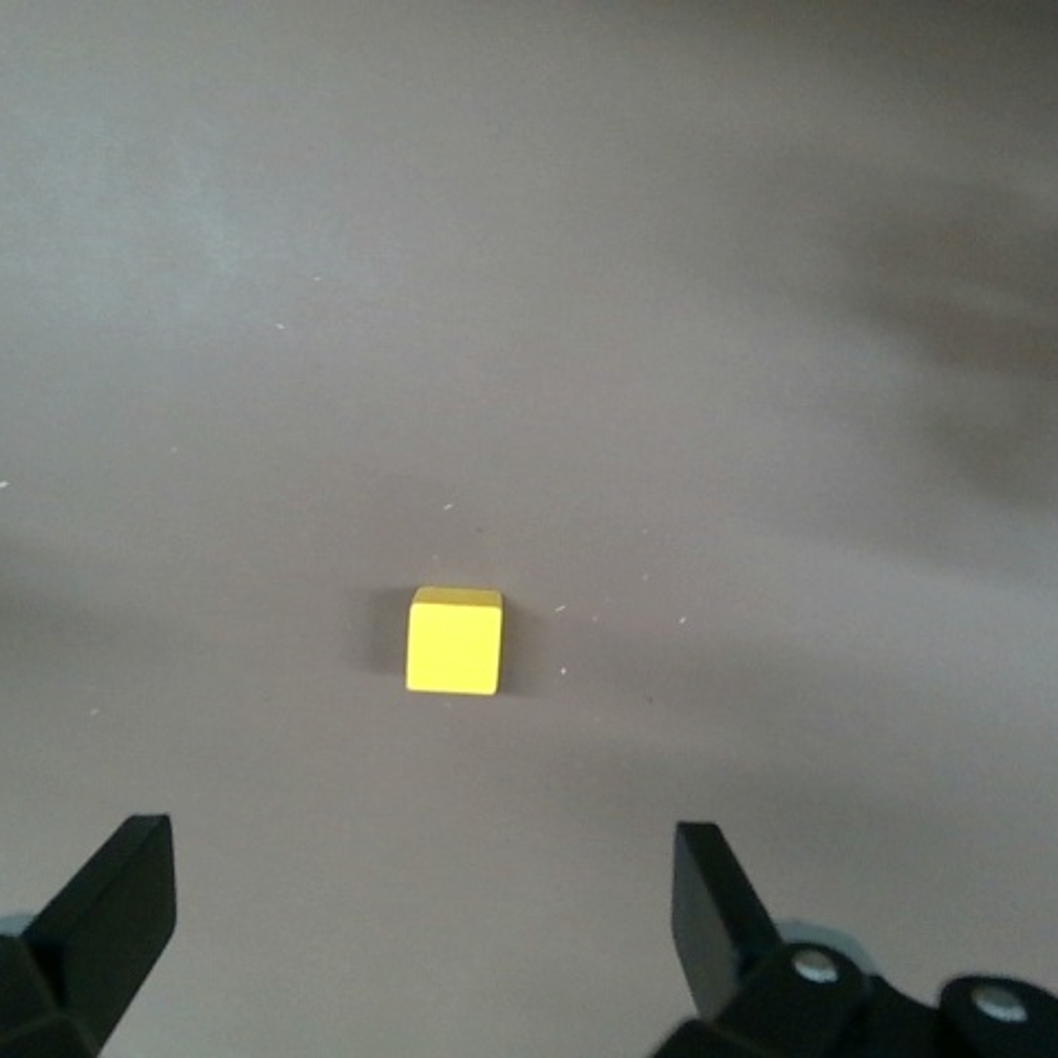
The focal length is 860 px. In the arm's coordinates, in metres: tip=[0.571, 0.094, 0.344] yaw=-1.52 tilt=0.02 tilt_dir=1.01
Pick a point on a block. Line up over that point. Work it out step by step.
Block: pixel (455, 622)
Where the gripper would land: (475, 573)
Offset right in the image ~ -0.011 m
Offset up in the image ~ -0.019 m
Image right, in the arm's axes = (cos(yaw), sin(yaw)) = (cos(-1.52), sin(-1.52)) = (0.051, -0.999)
Image up, in the arm's axes = (-sin(yaw), cos(yaw)) = (0.999, 0.051)
Move = offset right * image right + offset up * image up = -0.011 * (0.051, -0.999) + (-0.019) * (0.999, 0.051) = (-0.020, 0.010) m
New position = tip + move = (0.571, 0.094) + (-0.020, 0.010) = (0.551, 0.104) m
Length of the move = sqrt((-0.020)**2 + 0.010**2) = 0.022 m
Lined up to begin with (within 0.02 m)? 0.022 >= 0.02, so no
